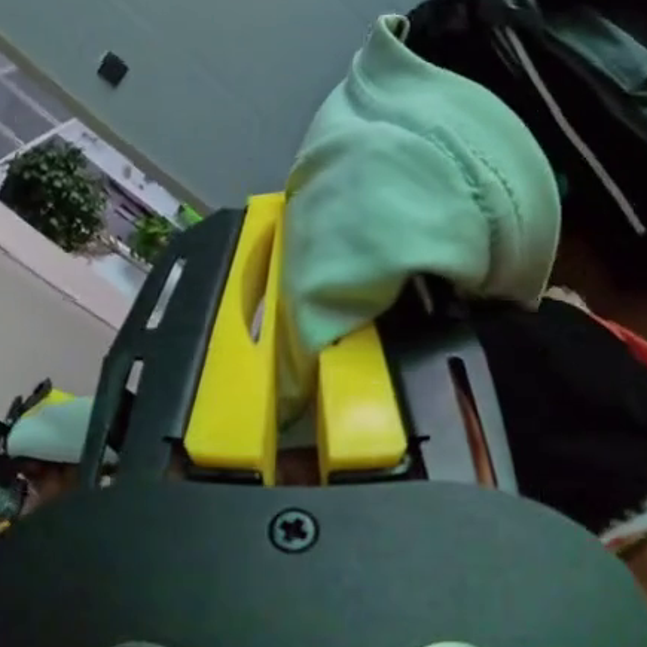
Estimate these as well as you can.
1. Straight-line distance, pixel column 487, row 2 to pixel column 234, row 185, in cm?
About 145.5 cm, straight-line.
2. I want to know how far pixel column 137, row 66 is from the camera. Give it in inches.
Somewhere near 54.1 in.
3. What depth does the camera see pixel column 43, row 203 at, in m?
It's about 2.401 m away.
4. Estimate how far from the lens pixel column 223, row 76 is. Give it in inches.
Pixel column 223, row 76 sits about 57.2 in away.
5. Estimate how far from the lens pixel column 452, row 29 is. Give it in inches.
Estimated at 21.6 in.
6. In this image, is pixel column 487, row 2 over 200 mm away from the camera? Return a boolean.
True
